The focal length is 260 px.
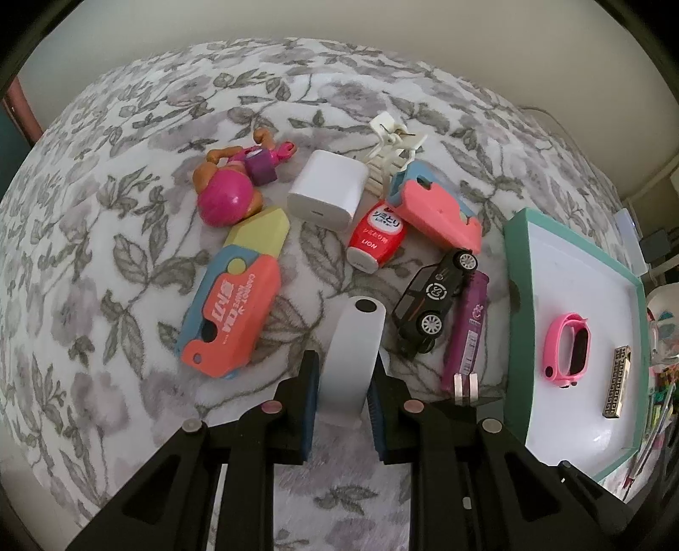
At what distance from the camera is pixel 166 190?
16.1 cm

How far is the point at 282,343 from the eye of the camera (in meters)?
0.141

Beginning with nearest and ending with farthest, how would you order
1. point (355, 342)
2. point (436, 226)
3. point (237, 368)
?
point (355, 342)
point (237, 368)
point (436, 226)

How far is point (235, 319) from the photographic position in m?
0.121

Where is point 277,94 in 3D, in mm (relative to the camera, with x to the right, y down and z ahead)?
(-62, -201, 206)

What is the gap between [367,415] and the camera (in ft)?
0.439

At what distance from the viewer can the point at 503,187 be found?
7.75 inches

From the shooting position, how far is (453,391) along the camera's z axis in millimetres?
131

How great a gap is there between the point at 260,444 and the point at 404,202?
0.129 m

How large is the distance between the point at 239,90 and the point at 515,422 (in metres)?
0.381

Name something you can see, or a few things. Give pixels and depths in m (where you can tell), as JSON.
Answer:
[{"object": "teal-rimmed tray", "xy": [520, 271], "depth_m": 0.150}, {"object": "floral blanket", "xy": [85, 254]}, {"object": "orange case", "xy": [231, 314], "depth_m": 0.122}, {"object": "black toy car", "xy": [433, 305], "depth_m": 0.124}]

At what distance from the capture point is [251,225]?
0.146m

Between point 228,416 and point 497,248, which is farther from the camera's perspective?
point 497,248

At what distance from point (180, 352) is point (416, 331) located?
0.120m

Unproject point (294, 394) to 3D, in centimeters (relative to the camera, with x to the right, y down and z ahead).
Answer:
(-1.6, 3.7, 8.8)

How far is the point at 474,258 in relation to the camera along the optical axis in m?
0.133

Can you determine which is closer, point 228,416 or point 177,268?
point 228,416

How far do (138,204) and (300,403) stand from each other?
0.196 m
